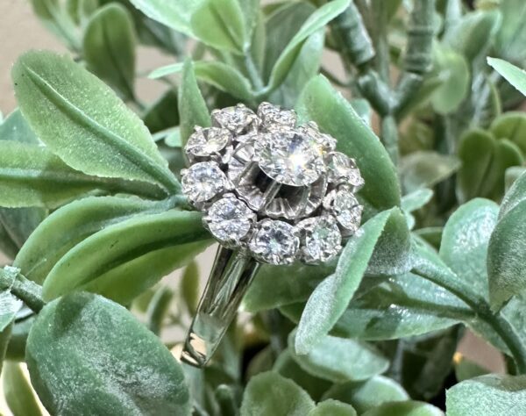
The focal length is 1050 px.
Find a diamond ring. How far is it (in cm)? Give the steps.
Position in the image: (263, 205)
Opposite edges: (200, 366), (294, 113)
Size in the image = √((294 − 200)² + (366 − 113)²) = 270 px
True size ≈ 2.4 cm
Depth = focal length × true size / size in the image = 1050 × 2.4 / 270 = 9.3 cm
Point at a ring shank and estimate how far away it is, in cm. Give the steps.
Position in the image: (218, 304)
Opposite edges: (191, 364), (241, 253)
Size in the image = √((241 − 191)² + (364 − 253)²) = 122 px
True size ≈ 1.2 cm
Depth = focal length × true size / size in the image = 1050 × 1.2 / 122 = 10.3 cm
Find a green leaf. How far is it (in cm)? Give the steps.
Position in the image: (121, 248)
Opposite edges: (44, 282), (200, 215)
Size in the image = √((200 − 44)² + (282 − 215)²) = 170 px
True size ≈ 1.4 cm
Depth = focal length × true size / size in the image = 1050 × 1.4 / 170 = 8.6 cm
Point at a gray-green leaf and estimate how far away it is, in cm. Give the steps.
Position in the image: (86, 121)
Opposite edges: (16, 63), (172, 191)
Size in the image = √((172 − 16)² + (191 − 63)²) = 202 px
True size ≈ 1.8 cm
Depth = focal length × true size / size in the image = 1050 × 1.8 / 202 = 9.4 cm
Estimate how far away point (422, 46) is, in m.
0.131
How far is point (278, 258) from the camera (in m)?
0.091
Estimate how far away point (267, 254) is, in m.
0.091
